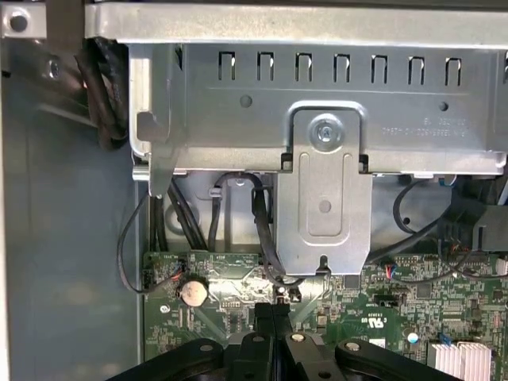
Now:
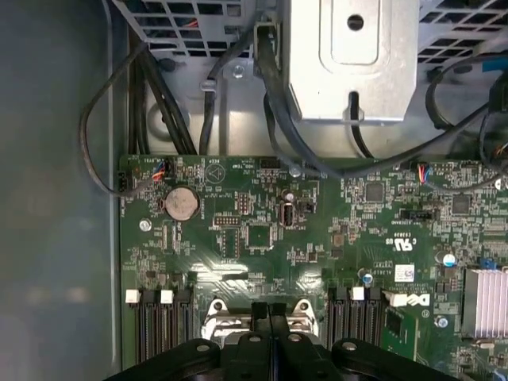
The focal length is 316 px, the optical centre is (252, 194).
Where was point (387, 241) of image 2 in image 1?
[363, 320]
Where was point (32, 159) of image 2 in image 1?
[89, 300]
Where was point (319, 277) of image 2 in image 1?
hidden
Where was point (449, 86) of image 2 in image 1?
[416, 188]
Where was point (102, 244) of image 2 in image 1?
[132, 329]
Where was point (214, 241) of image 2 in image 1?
[221, 321]
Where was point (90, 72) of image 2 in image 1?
[123, 203]
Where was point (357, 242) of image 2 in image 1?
[338, 321]
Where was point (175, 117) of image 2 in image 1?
[188, 217]
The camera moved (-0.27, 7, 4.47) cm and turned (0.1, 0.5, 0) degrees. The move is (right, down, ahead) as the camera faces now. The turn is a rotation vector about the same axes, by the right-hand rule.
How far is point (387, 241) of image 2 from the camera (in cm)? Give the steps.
In image 1: (363, 320)
Lens distortion: small
Without the rotation = (363, 320) rotated by (-0.1, -0.5, 0) degrees = (360, 320)
Shift in y = 320 − 241 = 79 px
Pixels from centre = 320 − 194 = 126 px
Depth = (focal length × move down − pixels from centre × move ahead) / shift = (316 × 7 − 126 × 4.47) / 79 = (2212 − 563.22) / 79 = 1648.78 / 79 = 20.9 cm
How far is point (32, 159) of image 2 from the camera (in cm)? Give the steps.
In image 1: (89, 300)
Lens distortion: small
Without the rotation = (89, 300) rotated by (-0.1, -0.5, 0) degrees = (85, 301)
Shift in y = 301 − 159 = 142 px
Pixels from centre = 301 − 194 = 107 px
Depth = (focal length × move down − pixels from centre × move ahead) / shift = (316 × 7 − 107 × 4.47) / 142 = (2212 − 478.29) / 142 = 1733.71 / 142 = 12.2 cm
